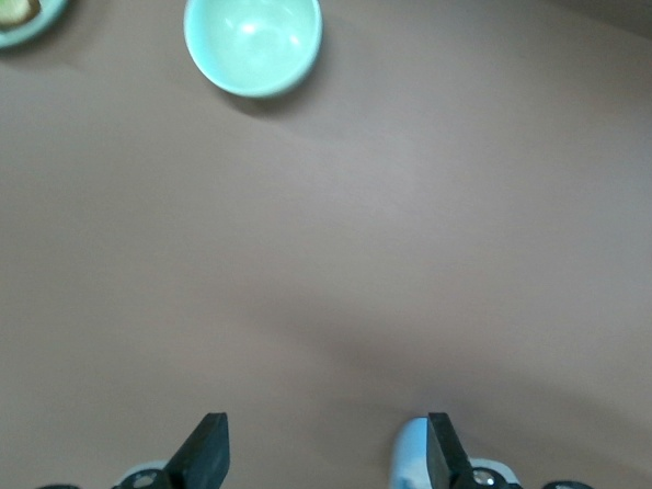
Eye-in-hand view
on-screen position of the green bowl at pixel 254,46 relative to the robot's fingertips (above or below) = above
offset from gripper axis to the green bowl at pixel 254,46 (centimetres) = 10 to the left / 27 up
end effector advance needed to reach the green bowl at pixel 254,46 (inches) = 12
